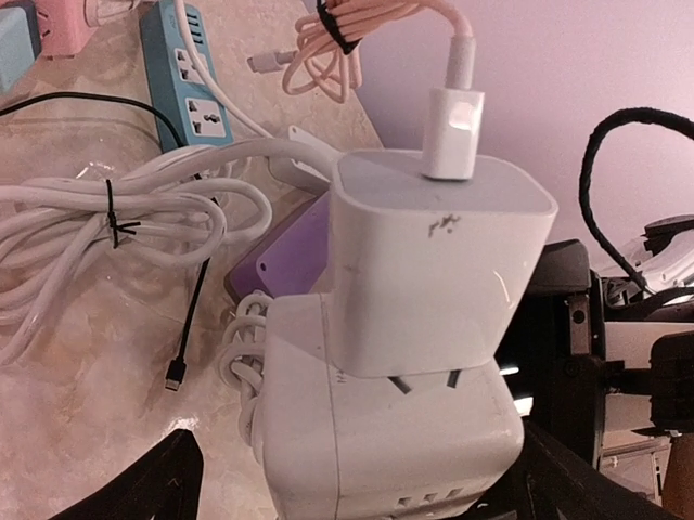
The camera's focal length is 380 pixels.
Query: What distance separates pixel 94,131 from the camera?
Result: 21.6 cm.
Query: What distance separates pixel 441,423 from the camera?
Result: 7.1 cm.
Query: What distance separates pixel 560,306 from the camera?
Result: 14.7 cm.
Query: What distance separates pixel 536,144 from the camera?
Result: 58.1 cm.
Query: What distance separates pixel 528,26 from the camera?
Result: 48.7 cm.
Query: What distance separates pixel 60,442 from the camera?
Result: 15.2 cm.
